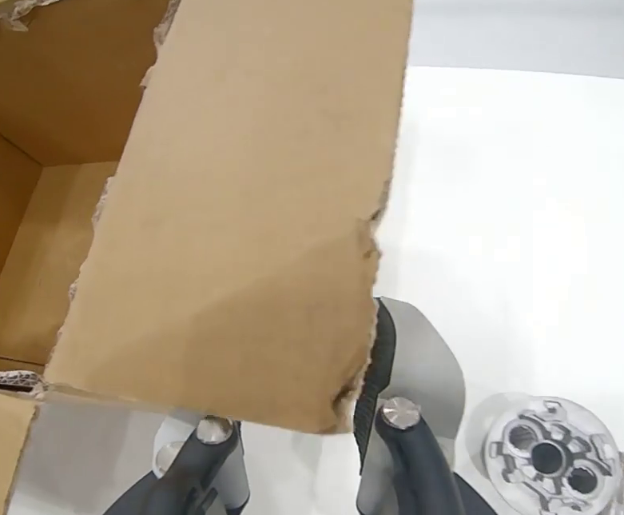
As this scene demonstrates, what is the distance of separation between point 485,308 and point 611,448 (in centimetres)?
10.8

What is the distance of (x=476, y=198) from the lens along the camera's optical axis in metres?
0.286

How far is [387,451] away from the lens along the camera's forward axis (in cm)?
7.7

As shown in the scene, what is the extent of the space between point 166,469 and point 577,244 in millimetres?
277

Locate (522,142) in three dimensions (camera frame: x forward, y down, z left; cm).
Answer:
(29.6, -8.4, -15.8)

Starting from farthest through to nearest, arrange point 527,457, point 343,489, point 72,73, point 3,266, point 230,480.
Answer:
point 3,266, point 72,73, point 343,489, point 527,457, point 230,480

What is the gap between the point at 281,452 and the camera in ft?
0.819

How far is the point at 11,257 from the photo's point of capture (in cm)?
39.7

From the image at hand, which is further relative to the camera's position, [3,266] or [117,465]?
[3,266]

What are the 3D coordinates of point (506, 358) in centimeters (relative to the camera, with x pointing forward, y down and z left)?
(23.4, 6.6, -12.2)

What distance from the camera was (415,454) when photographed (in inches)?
2.93

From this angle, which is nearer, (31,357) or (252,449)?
(252,449)

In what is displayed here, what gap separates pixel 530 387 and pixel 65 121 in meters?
0.433

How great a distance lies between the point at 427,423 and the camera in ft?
0.287

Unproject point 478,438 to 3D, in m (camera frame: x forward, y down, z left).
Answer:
(0.219, 0.112, -0.100)

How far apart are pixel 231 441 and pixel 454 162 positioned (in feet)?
0.912

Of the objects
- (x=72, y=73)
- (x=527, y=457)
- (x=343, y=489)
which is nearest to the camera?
(x=527, y=457)

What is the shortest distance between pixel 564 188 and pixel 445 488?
270 mm

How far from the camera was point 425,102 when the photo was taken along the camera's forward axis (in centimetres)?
33.6

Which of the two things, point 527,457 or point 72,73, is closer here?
point 527,457

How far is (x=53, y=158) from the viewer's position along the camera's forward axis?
0.421 m

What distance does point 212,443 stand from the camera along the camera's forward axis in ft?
0.266

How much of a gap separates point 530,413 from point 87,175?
442mm
